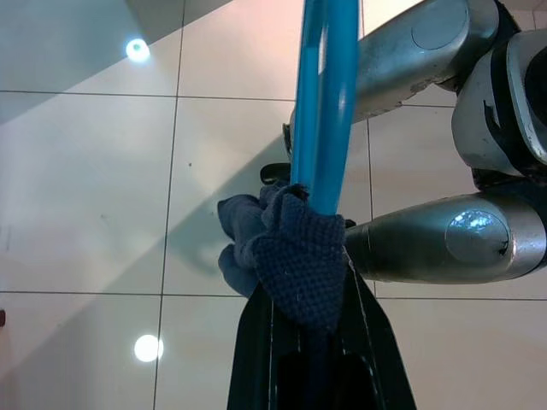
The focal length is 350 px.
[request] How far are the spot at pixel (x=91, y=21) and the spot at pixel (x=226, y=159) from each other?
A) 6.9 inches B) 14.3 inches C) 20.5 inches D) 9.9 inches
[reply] C
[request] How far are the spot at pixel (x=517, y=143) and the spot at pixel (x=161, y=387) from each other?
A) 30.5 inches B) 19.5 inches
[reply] A
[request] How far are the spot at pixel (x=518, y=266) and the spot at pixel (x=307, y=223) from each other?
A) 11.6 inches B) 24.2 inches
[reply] A
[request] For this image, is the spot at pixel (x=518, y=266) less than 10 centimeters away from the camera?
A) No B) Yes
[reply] A
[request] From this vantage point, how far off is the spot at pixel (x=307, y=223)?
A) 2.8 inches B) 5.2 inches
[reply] A
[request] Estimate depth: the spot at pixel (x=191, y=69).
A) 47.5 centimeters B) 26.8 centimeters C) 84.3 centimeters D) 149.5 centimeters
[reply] C
